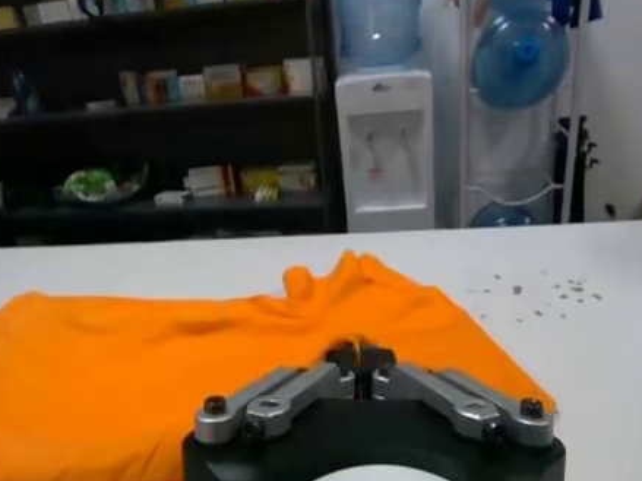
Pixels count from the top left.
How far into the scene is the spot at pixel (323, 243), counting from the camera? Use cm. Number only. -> 61.6
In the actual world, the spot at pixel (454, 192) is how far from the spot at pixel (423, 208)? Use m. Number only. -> 0.349
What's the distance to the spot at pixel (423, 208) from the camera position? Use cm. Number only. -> 160.1
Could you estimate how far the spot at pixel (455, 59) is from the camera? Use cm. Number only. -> 170.7
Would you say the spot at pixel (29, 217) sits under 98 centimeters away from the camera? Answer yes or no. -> No
